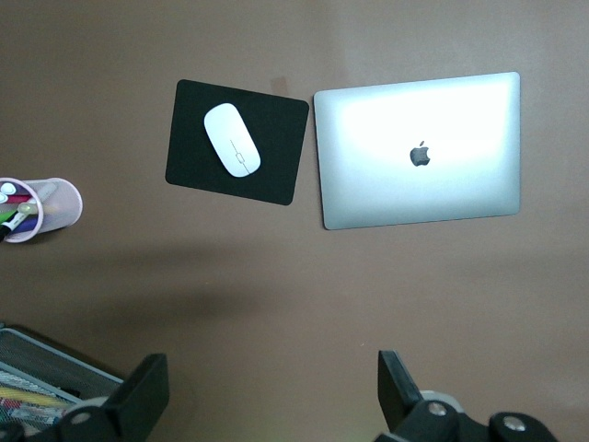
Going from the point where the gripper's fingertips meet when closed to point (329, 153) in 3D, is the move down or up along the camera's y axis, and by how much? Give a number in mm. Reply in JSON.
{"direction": "up", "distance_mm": 171}

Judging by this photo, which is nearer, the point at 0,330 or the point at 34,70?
the point at 34,70

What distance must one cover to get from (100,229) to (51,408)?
29.5 centimetres

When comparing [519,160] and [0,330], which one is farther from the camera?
[0,330]

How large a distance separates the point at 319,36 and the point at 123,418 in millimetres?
540

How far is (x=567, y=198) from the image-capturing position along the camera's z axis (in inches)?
21.42

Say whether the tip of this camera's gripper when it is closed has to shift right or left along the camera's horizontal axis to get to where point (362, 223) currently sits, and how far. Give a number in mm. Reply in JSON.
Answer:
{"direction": "right", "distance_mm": 111}

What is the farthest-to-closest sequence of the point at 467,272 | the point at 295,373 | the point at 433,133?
the point at 295,373
the point at 467,272
the point at 433,133

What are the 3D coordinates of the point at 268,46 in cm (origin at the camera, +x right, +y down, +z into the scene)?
(-4.3, -26.6, 52.8)

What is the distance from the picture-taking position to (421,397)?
11.7cm

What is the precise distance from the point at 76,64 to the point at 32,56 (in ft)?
0.226

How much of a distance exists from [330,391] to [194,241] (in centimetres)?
34.4

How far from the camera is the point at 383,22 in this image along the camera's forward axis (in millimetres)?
517

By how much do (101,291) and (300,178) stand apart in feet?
1.267

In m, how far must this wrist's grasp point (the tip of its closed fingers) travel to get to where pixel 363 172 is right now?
0.422

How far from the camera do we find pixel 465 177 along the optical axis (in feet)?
1.772

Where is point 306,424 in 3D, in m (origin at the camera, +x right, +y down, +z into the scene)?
(0.015, 0.351, 0.622)

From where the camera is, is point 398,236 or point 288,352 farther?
point 288,352

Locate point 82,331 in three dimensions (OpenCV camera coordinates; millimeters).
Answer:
(-372, 185, 612)

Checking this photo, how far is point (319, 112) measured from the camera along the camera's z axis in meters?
0.533

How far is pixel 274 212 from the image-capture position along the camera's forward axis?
56.7cm

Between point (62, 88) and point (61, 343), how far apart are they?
426mm

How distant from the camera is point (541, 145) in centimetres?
53.4

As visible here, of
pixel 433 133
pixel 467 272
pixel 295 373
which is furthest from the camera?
pixel 295 373

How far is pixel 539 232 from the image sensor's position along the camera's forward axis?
0.554 meters

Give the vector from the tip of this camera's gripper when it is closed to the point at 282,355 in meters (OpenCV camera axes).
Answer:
(-0.016, 0.160, 0.440)

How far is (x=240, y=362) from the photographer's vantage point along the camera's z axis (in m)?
0.609
